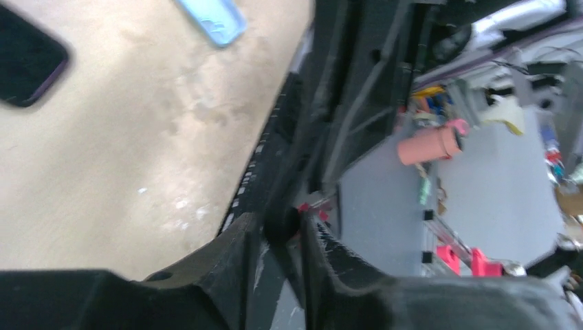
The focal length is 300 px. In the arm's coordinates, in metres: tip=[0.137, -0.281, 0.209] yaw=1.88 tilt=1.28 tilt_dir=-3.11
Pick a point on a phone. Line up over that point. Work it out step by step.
Phone: pixel (33, 55)
Spot straight below the gripper: (280, 217)
Gap right in the image ≈ -0.122 m
Gap up in the image ≈ 0.146 m
Image right, in the arm's axes = (cos(yaw), sin(yaw)) = (cos(1.88), sin(1.88)) = (-0.304, 0.953)
Image up, in the arm's axes = (-sin(yaw), cos(yaw)) = (-0.953, -0.304)
Move = gap right × image right + gap up × image up = -0.122 × (-0.304, 0.953) + 0.146 × (-0.953, -0.304) = (-0.102, -0.161) m
New position = tip + move = (0.137, -0.281) + (-0.102, -0.161) = (0.035, -0.442) m
Length of the move = √((-0.102)² + (-0.161)²) = 0.191 m
Already lined up (within 0.02 m)? 0.191 ≥ 0.02, so no
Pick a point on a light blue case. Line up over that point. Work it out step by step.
Light blue case: pixel (217, 15)
Spot straight below the gripper: (280, 217)
Gap right in the image ≈ 0.041 m (as if seen from straight overhead; perspective puts the point's pixel left of the landing spot)
Gap up in the image ≈ 0.318 m
Image right, in the arm's axes = (cos(yaw), sin(yaw)) = (cos(1.88), sin(1.88)) = (-0.304, 0.953)
Image up, in the arm's axes = (-sin(yaw), cos(yaw)) = (-0.953, -0.304)
Move = gap right × image right + gap up × image up = 0.041 × (-0.304, 0.953) + 0.318 × (-0.953, -0.304) = (-0.316, -0.058) m
New position = tip + move = (0.137, -0.281) + (-0.316, -0.058) = (-0.179, -0.339) m
Length of the move = √((-0.316)² + (-0.058)²) = 0.321 m
Already lined up (within 0.02 m)? 0.321 ≥ 0.02, so no
